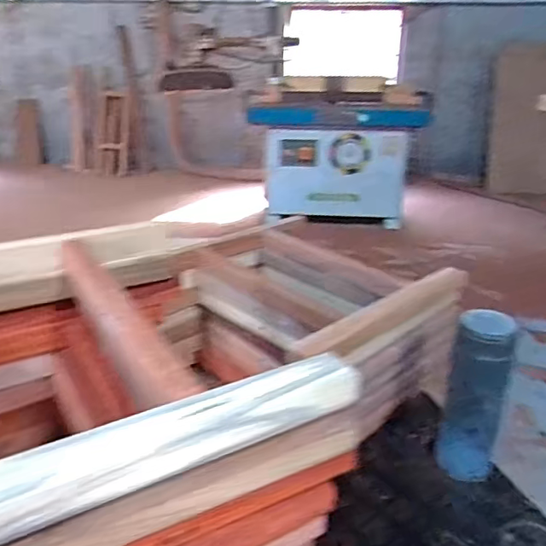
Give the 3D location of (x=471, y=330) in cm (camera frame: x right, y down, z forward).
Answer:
(22.4, 6.5, 61.3)

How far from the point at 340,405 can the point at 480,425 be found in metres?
0.39

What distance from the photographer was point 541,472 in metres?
1.48

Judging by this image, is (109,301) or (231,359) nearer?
(109,301)

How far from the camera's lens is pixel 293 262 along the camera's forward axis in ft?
2.78

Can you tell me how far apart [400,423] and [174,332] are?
1.189 ft

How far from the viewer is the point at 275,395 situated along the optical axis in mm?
301

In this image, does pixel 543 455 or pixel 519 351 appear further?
pixel 519 351

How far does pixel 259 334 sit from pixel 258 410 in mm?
448

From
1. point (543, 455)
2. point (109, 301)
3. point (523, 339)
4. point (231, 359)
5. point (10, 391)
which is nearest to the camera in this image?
point (109, 301)

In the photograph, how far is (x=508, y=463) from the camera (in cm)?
153.7

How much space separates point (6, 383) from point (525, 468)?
4.746 ft

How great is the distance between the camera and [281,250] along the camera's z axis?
85.0 cm

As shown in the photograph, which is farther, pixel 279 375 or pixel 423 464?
pixel 423 464

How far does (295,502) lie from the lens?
353 mm

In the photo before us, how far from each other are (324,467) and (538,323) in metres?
1.99

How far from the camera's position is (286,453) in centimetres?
31.5

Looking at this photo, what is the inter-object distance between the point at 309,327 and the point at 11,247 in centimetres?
34.6

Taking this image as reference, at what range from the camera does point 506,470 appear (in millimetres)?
1521

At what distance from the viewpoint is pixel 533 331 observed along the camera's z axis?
6.824 ft

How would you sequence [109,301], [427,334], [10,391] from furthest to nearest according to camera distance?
[427,334]
[10,391]
[109,301]

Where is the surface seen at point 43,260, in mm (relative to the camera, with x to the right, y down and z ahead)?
(-215, -12, 510)

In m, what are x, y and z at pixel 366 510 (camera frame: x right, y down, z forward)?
(0.106, 0.269, 0.614)
